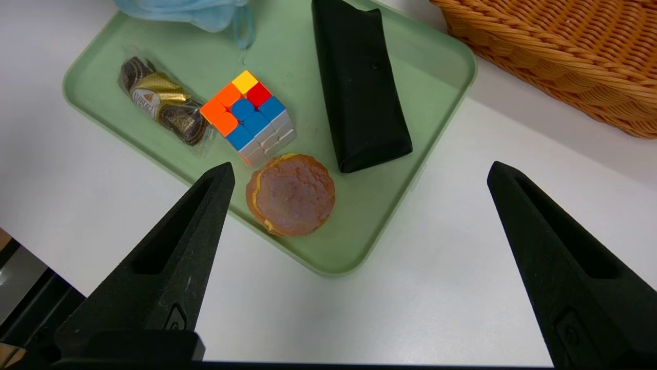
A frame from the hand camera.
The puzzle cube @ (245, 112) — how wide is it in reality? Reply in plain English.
The real width of the puzzle cube @ (245, 112) is roughly 7.4 cm.
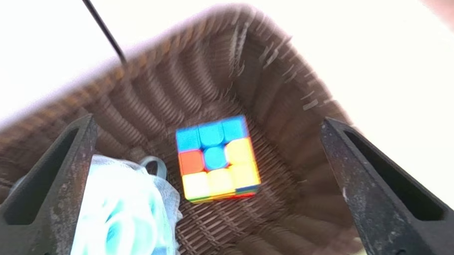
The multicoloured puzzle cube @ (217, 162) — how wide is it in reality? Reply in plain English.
The real width of the multicoloured puzzle cube @ (217, 162) is roughly 5.8 cm.
